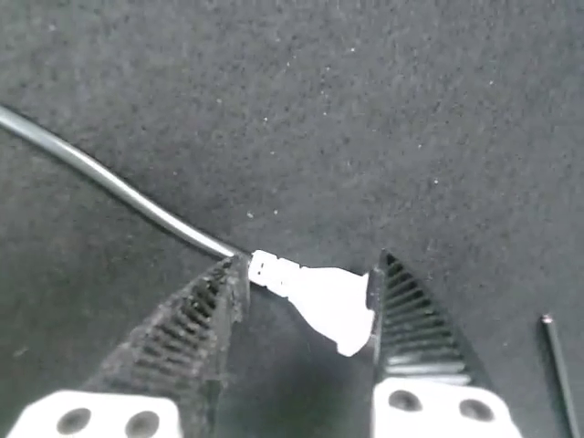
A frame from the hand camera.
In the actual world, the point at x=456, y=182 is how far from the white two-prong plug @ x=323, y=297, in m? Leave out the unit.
0.055
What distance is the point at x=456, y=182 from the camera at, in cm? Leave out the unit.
13.0
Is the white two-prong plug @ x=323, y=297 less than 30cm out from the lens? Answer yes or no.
yes
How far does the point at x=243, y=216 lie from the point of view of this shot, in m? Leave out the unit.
0.120
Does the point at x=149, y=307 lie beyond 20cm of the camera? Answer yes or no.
no
